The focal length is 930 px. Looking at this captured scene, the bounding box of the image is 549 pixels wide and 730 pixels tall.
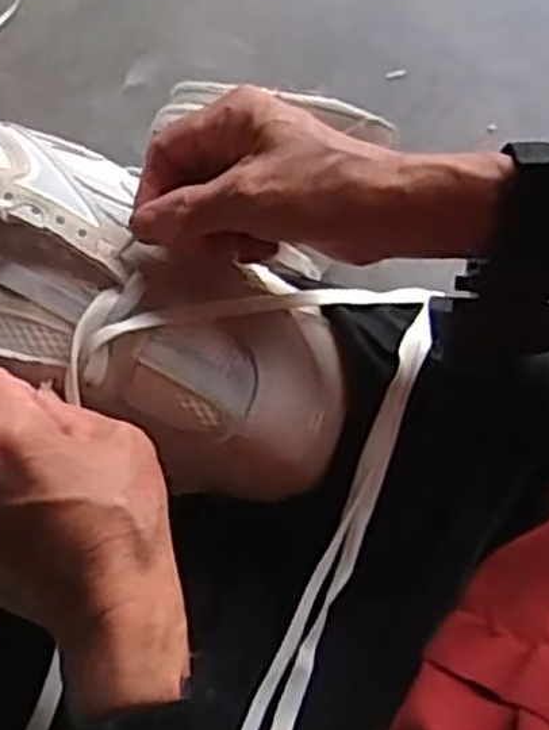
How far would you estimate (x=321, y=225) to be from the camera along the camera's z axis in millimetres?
382

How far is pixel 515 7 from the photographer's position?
124.1cm

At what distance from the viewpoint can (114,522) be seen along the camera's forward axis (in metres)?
0.318

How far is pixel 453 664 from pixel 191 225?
0.209m

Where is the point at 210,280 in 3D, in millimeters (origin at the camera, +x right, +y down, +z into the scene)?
(-31, -40, 436)

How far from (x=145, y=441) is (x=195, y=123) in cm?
14.3

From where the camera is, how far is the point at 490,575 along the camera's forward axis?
38.7cm

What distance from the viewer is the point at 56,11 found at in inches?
47.69

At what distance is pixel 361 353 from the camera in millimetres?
449

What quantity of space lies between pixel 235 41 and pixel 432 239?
91.0 centimetres

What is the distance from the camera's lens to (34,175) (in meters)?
0.419

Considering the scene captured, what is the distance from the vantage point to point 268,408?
1.314 ft

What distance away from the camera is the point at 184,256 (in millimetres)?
431

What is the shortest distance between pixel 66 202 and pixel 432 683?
25.8 centimetres

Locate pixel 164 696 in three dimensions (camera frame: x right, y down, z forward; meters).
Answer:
(-0.035, 0.104, 0.291)

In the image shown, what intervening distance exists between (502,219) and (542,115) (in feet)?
2.805

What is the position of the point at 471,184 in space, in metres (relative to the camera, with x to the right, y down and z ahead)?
(0.080, -0.074, 0.381)
